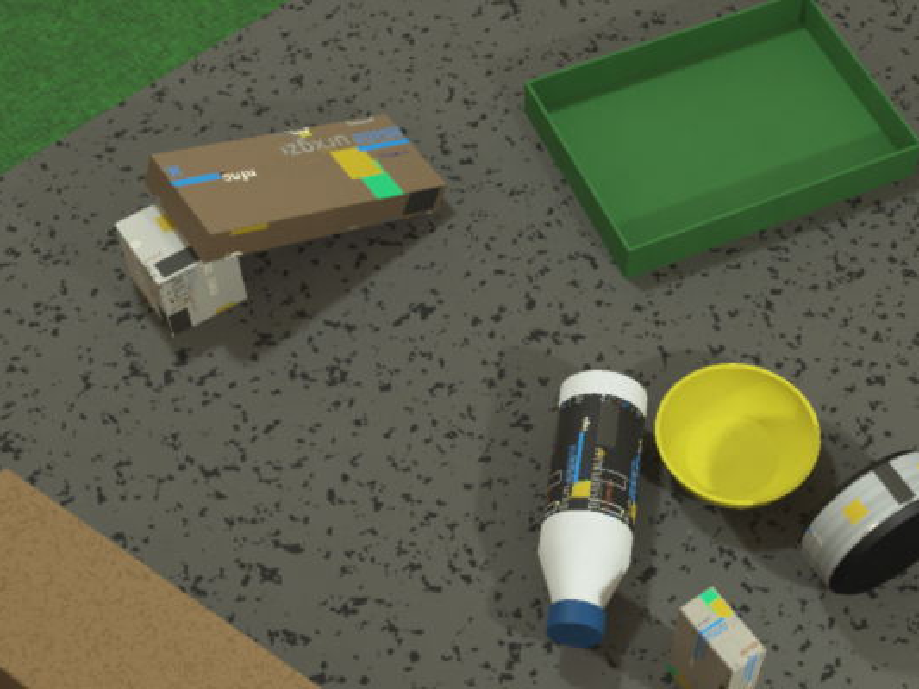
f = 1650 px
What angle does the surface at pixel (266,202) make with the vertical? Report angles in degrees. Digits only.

69

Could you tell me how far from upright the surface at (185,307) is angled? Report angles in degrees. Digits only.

0

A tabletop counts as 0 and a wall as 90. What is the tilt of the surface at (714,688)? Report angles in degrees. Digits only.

90

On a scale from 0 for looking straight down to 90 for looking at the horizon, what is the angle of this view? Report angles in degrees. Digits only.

35

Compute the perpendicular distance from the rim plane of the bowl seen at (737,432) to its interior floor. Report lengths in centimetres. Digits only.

2.5

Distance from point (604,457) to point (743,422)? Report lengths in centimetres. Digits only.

10.8

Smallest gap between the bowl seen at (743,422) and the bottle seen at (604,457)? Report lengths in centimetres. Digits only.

0.6

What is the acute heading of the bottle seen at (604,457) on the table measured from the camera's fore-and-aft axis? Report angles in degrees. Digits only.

11

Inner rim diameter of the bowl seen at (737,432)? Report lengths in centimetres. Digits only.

8.7

